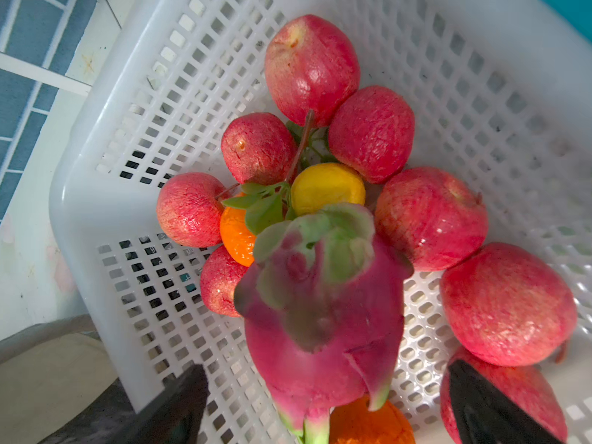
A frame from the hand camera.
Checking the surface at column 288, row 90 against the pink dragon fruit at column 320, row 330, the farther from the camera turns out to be the surface at column 288, row 90.
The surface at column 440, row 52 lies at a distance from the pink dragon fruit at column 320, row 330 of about 12.0 cm.
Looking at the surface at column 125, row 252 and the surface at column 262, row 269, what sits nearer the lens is the surface at column 262, row 269.
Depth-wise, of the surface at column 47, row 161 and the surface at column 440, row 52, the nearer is the surface at column 440, row 52.
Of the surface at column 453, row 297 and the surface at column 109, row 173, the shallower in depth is the surface at column 453, row 297.
